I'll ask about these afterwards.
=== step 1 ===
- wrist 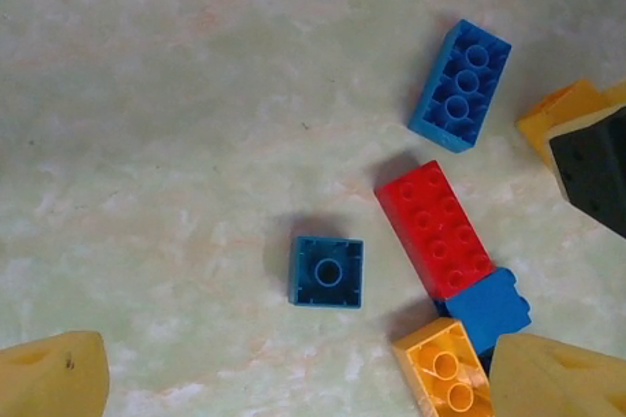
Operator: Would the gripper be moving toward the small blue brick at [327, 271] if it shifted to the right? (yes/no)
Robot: yes
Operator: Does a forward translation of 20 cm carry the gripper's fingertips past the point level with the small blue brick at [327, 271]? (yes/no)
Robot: yes
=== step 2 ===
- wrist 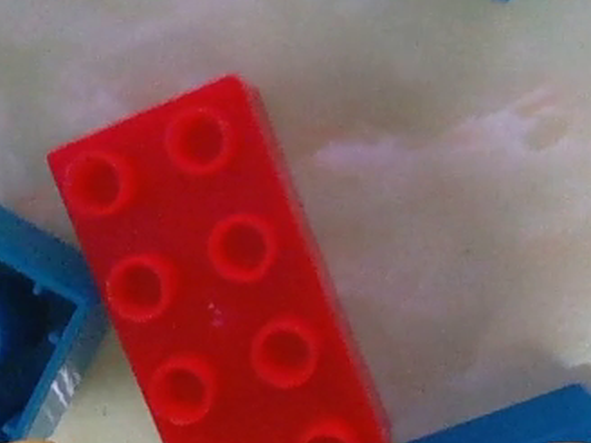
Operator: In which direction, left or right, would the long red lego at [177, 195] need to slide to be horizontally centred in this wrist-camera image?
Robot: right
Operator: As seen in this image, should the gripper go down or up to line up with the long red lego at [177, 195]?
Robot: up
